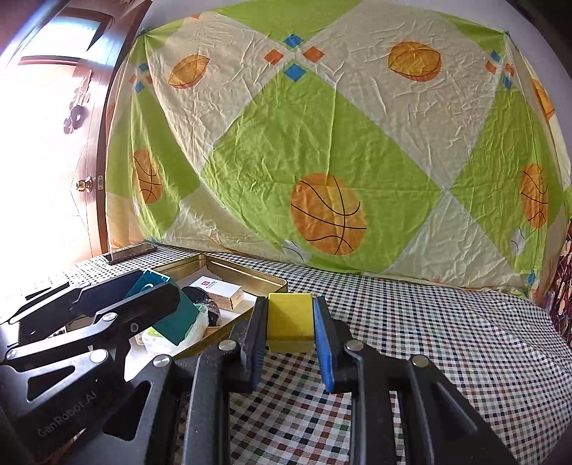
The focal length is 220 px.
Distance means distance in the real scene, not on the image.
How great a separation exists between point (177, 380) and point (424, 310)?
38.8 centimetres

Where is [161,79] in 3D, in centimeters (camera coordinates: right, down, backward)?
(-37.7, -49.1, -42.4)

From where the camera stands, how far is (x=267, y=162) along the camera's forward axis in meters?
0.429

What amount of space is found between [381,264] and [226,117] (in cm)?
46.9

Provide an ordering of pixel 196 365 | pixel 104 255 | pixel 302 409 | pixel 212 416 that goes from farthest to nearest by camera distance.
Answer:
pixel 104 255 > pixel 302 409 > pixel 196 365 > pixel 212 416

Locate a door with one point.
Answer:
(54, 143)

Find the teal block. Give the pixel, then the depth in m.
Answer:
[176, 318], 0.121 m

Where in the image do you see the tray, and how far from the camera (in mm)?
(250,276), 347 mm

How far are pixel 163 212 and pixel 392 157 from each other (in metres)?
0.581

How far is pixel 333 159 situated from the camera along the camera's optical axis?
39.4 centimetres

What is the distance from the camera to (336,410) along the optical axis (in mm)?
158

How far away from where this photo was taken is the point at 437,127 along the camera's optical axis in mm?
320

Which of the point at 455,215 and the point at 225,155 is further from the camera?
the point at 225,155

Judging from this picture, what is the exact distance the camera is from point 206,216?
0.523 metres

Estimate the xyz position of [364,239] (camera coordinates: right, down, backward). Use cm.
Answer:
(15.0, -1.3, -41.9)

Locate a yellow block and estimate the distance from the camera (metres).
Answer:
[290, 314], 0.113 metres

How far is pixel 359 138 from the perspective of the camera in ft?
1.217

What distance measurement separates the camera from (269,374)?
20.2 centimetres

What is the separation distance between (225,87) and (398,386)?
1.892 ft

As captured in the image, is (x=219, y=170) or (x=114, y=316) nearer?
(x=114, y=316)

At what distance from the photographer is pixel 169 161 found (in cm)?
50.2
